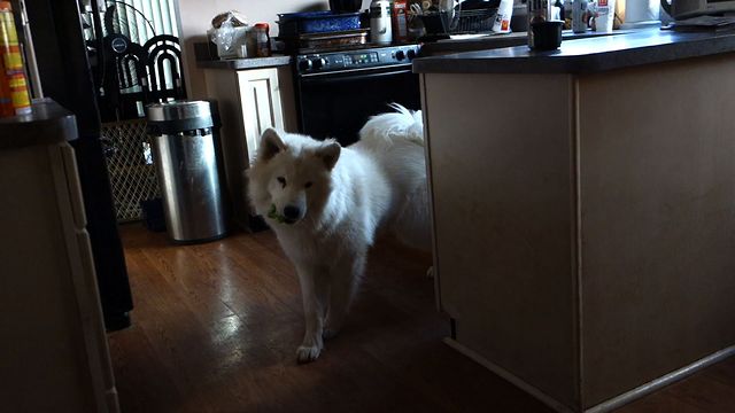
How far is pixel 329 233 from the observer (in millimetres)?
2139

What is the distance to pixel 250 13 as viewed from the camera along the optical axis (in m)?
3.94

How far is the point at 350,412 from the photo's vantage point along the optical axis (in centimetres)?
179

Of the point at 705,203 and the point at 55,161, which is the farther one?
the point at 705,203

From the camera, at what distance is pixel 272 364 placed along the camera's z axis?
82.2 inches

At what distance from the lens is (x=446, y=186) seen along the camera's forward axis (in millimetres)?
1937

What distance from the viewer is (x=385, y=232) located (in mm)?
2557

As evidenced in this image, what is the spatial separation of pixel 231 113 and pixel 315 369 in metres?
1.89

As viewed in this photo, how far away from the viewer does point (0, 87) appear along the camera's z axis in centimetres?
129

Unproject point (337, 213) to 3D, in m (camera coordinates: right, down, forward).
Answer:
(-0.10, 0.02, 2.13)

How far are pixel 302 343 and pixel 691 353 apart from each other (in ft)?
3.83

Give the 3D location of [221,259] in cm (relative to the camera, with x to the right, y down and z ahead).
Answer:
(-70, 26, 317)

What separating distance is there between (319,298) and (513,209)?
0.88 m

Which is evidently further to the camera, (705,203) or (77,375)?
(705,203)

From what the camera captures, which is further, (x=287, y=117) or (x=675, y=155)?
(x=287, y=117)

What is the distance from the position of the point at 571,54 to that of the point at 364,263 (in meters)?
1.10

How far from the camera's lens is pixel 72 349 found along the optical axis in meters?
1.33

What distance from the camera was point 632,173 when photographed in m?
1.58

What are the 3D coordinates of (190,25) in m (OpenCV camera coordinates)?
(-1.02, -1.04, 3.79)

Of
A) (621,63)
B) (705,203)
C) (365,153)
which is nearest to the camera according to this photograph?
(621,63)

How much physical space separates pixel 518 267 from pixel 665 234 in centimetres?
38

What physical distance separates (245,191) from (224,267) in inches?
29.4

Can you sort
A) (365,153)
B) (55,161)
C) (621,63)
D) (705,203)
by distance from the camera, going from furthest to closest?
(365,153), (705,203), (621,63), (55,161)
